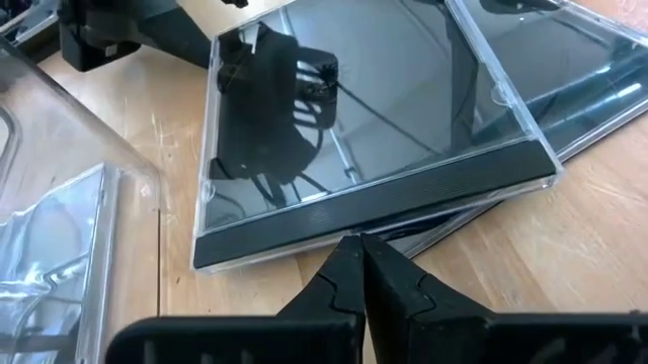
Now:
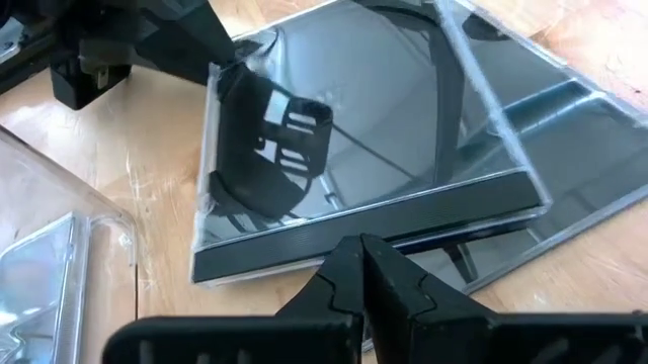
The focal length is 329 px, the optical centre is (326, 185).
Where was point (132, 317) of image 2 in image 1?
[153, 247]
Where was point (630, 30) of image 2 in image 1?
out of view
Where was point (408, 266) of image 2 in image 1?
on the gripper
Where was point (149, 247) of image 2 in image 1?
[170, 187]
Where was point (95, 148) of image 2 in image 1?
[124, 104]
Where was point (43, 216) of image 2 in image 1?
[77, 164]
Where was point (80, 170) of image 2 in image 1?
[110, 124]
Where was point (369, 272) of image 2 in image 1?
on the gripper
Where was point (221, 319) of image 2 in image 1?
on the gripper
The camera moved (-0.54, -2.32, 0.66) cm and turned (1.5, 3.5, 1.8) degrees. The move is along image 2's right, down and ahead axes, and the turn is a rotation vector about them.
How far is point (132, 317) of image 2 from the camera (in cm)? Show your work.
Match in image 1: (153, 247)
Lens distortion: small
With the camera's turn undone = (153, 247) rotated by (-1.5, -3.5, -1.8) degrees = (128, 264)
Disparity in y = 264 − 317 = -53 px
Pixels from centre = 264 − 185 = 79 px
Depth = (focal length × move down − pixels from centre × move ahead) ÷ disparity = (329 × (-2.32) − 79 × 0.66) ÷ (-53) = (-763.28 − 52.14) ÷ (-53) = -815.42 ÷ (-53) = 15.4 cm
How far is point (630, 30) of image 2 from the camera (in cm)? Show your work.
Match in image 1: out of view, so can't triangulate
Estimated depth ≈ 14.1 cm
